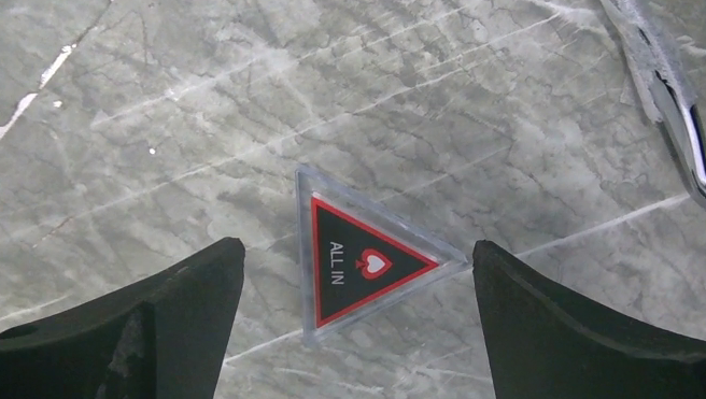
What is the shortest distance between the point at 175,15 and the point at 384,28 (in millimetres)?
71

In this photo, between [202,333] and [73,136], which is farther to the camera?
[73,136]

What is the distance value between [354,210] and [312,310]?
46 mm

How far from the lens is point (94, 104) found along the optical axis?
171mm

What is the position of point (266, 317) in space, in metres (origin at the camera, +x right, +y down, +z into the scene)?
(-0.035, 0.048, 0.193)

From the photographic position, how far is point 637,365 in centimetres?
5.5

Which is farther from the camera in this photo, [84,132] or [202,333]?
[84,132]

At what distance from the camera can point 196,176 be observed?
17.7cm

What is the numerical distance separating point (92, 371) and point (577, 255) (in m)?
0.165

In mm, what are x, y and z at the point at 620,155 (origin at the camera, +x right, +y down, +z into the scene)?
(98, -16, 166)

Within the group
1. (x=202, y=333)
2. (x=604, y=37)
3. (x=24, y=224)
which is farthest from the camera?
(x=24, y=224)

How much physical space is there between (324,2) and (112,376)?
5.00 inches

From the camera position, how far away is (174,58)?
16.5 cm

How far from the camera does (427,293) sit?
18.6 centimetres

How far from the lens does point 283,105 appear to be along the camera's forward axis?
16.8cm

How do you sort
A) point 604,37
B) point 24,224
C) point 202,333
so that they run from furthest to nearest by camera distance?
point 24,224 → point 604,37 → point 202,333

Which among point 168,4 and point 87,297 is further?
point 87,297

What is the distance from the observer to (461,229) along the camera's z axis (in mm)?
178

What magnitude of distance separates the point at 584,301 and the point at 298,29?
123 millimetres

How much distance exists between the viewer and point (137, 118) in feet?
0.563

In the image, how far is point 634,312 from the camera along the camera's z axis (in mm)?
184

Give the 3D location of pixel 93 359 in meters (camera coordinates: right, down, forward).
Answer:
(-0.040, 0.025, 0.074)

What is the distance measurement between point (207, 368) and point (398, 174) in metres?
0.091
